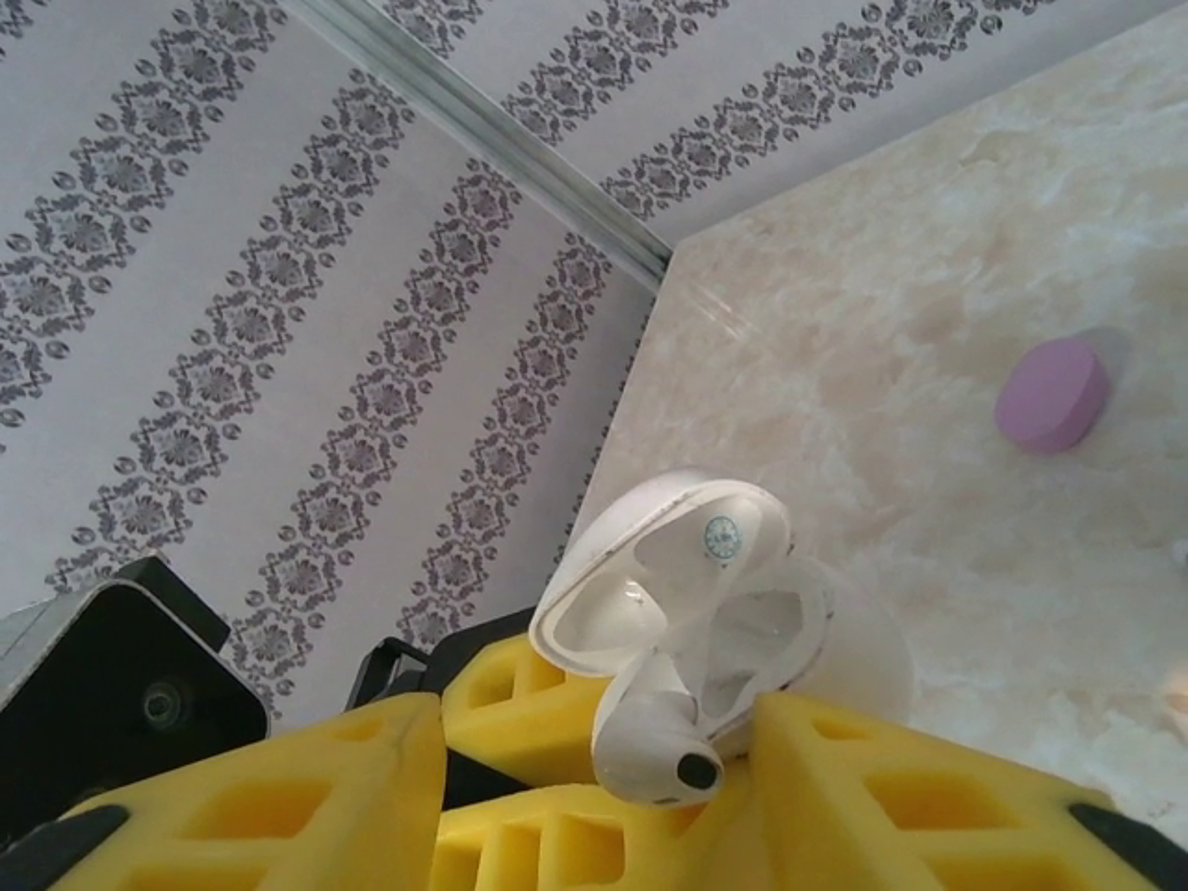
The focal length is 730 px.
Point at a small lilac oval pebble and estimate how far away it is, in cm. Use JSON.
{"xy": [1053, 394], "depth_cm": 36.5}
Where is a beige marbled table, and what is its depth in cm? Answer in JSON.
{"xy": [891, 353], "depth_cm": 49.7}
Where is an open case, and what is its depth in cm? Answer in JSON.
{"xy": [715, 594], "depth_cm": 10.8}
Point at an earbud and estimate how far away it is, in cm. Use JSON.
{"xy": [654, 739], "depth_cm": 8.7}
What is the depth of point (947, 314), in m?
0.475
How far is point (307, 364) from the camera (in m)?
0.658
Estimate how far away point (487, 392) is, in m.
0.759
